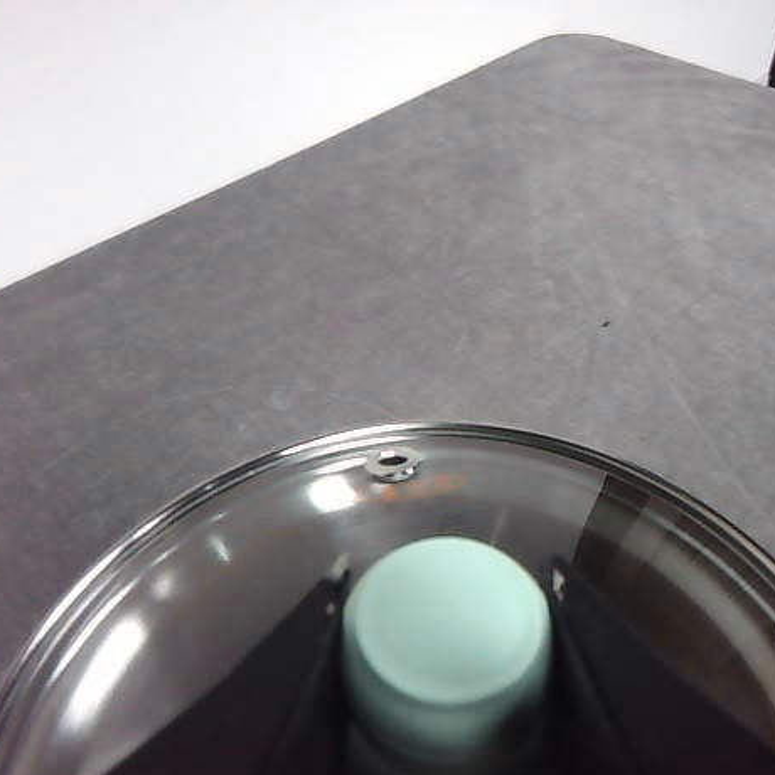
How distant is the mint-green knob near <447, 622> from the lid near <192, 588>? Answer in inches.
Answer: 3
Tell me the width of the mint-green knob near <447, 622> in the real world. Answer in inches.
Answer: 1
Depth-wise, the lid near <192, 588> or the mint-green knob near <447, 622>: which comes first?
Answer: mint-green knob
